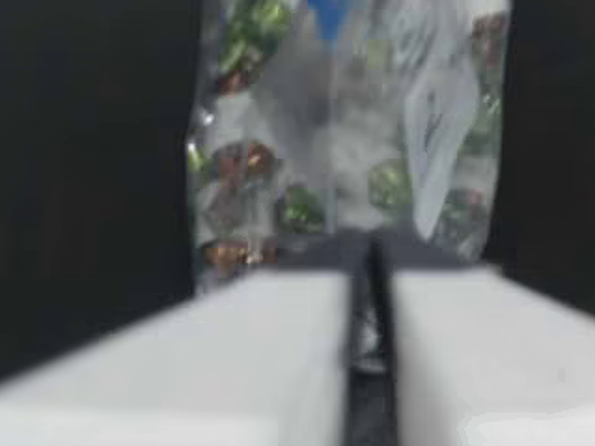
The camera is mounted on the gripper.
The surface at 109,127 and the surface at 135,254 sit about 0.039 m from each other.
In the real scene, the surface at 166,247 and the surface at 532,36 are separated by 0.127 m, point to point.
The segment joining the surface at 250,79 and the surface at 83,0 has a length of 0.070 m.
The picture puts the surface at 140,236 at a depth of 0.295 m.
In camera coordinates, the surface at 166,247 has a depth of 0.293 m.
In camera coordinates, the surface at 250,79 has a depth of 0.291 m.
